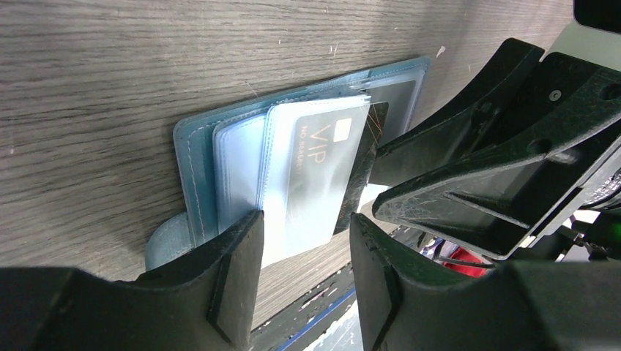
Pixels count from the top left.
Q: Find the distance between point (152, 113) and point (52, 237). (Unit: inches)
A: 1.9 inches
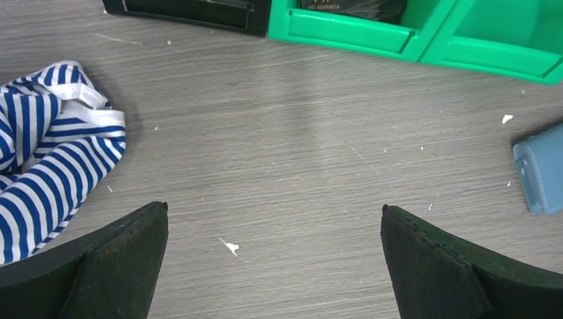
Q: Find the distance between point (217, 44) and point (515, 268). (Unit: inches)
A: 10.9 inches
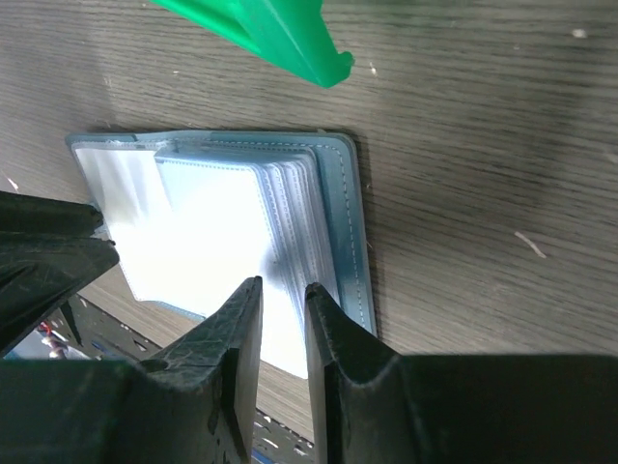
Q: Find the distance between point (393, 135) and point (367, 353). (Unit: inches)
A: 2.4 inches
